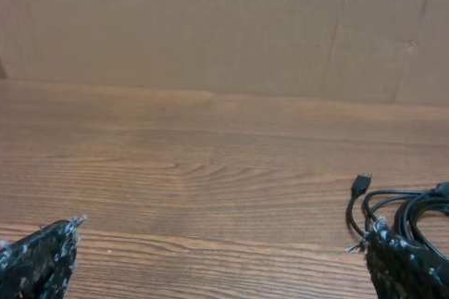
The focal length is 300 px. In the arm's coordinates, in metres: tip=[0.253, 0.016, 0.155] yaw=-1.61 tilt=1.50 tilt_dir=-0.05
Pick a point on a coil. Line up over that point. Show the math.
Coil: at (447, 216)
Going straight down, the gripper lands: below the image
Error right in the image ≈ 0.262 m
Error up in the image ≈ 0.181 m
Image right, in the arm's axes = (cos(yaw), sin(yaw)) = (cos(-1.61), sin(-1.61)) = (-0.039, -0.999)
Image up, in the arm's axes = (-sin(yaw), cos(yaw)) = (0.999, -0.039)
Move = error right * image right + error up * image up = 0.262 * (-0.039, -0.999) + 0.181 * (0.999, -0.039) = (0.171, -0.269) m
New position = tip + move = (0.253, 0.016) + (0.171, -0.269) = (0.424, -0.253) m
Distance to move = sqrt(0.171^2 + (-0.269)^2) = 0.319 m
Lined up to begin with (within 0.02 m)? 0.319 >= 0.02, so no
